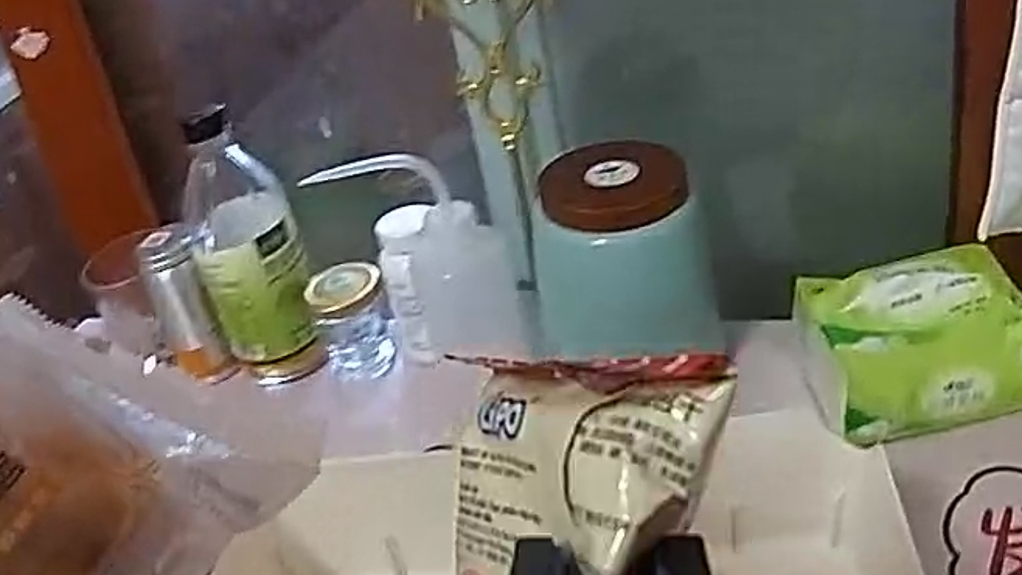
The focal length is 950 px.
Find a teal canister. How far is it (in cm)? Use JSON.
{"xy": [617, 258], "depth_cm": 51.4}
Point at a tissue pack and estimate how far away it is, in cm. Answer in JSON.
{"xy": [920, 342], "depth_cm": 49.4}
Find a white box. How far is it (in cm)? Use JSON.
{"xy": [848, 490], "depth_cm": 44.3}
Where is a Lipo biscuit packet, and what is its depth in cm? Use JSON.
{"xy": [601, 490], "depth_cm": 11.9}
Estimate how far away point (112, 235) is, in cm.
68.8
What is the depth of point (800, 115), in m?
0.585
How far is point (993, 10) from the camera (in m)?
0.501
